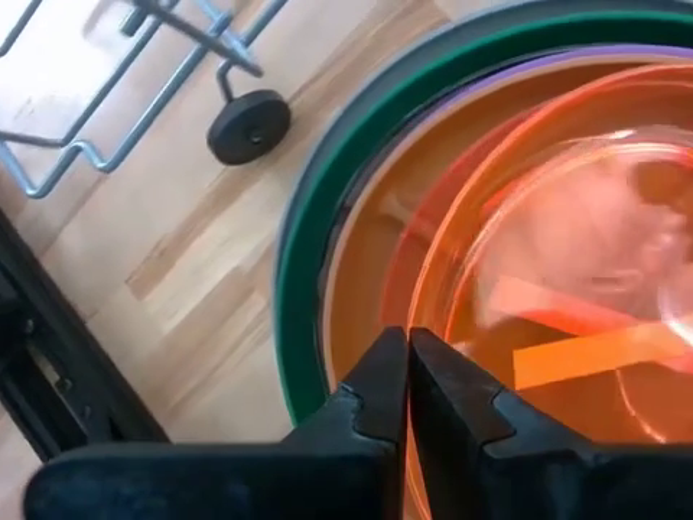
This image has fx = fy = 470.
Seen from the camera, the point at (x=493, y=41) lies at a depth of 176 mm.
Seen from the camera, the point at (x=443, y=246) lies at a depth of 155 mm.
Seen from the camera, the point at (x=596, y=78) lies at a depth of 156 mm.
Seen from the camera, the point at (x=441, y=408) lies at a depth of 75 mm.
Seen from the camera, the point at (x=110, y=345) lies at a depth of 302 mm.
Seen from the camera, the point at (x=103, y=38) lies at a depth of 280 mm.
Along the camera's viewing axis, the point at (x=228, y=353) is 275 mm out.
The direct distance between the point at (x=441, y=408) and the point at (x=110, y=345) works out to 283 mm.
